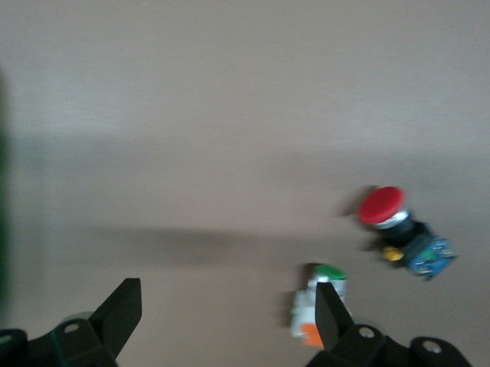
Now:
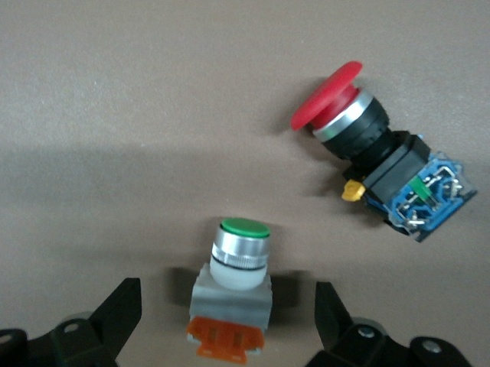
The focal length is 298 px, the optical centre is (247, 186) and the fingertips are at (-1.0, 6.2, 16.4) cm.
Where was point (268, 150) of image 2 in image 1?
[337, 225]
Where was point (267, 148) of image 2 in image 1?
[337, 224]
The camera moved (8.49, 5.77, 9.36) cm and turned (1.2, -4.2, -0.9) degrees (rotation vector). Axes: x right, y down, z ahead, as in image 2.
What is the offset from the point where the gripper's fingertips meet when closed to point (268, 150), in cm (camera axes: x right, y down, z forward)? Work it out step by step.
Match in image 1: (337, 225)
Lens distortion: small
Corrected for the turn = (337, 225) rotated by (-1.2, 4.2, 0.9) degrees = (361, 234)
Disparity in x = 361 - 268 = 93 px
Pixels from centre = 361 - 247 = 114 px
Depth = (focal length × move right - pixels from centre × move ahead) / disparity = (298 × 8.49 - 114 × 9.36) / 93 = (2530.02 - 1067.04) / 93 = 1462.98 / 93 = 15.7 cm
Right of the camera = (x - centre x) × depth / focal length = (268 - 247) × 15.7 / 298 = 1.1 cm
Down from the camera = (y - centre y) × depth / focal length = (150 - 186) × 15.7 / 298 = -1.9 cm
From the fingertips = (right, down, depth) - fingertips = (1.1, -1.9, 15.7) - (-1.0, 6.2, 16.4) = (2.1, -8.1, -0.7) cm
If I closed now, would that point be between the fingertips? no
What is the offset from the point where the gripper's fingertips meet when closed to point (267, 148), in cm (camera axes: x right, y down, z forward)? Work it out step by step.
Match in image 1: (337, 224)
Lens distortion: small
Corrected for the turn = (337, 224) rotated by (-1.2, 4.2, 0.9) degrees = (361, 233)
Disparity in x = 361 - 267 = 94 px
Pixels from centre = 361 - 247 = 114 px
Depth = (focal length × move right - pixels from centre × move ahead) / disparity = (298 × 8.49 - 114 × 9.36) / 94 = (2530.02 - 1067.04) / 94 = 1462.98 / 94 = 15.6 cm
Right of the camera = (x - centre x) × depth / focal length = (267 - 247) × 15.6 / 298 = 1.0 cm
Down from the camera = (y - centre y) × depth / focal length = (148 - 186) × 15.6 / 298 = -2.0 cm
From the fingertips = (right, down, depth) - fingertips = (1.0, -2.0, 15.6) - (-1.0, 6.2, 16.4) = (2.0, -8.2, -0.8) cm
If I closed now, would that point be between the fingertips? no
